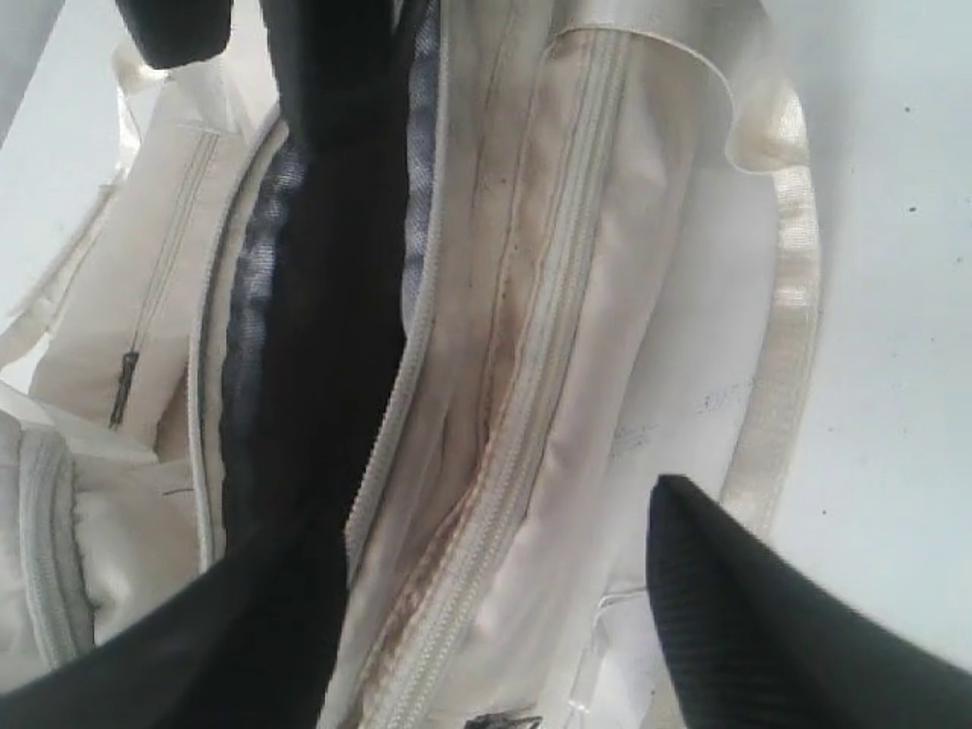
> For the gripper to line up with the zipper located at (403,687), what vertical move in the end effector's frame is needed?
1: 2.2 in up
2: 2.2 in down
2
> fingertips to the zipper located at (403,687), forward component along the tool axis only?
0.9 in
> what is distance of the bag located at (480,479) to the camera
1: 12.1 in
2: 6.9 in
2
> what in-plane offset gets the end effector aligned with the cream webbing handle located at (751,148) in the wrist cam view
1: 3.9 in to the right, 1.4 in down
2: 3.9 in to the left, 1.4 in up
3: 3.9 in to the right, 1.4 in up
4: 3.9 in to the left, 1.4 in down
3
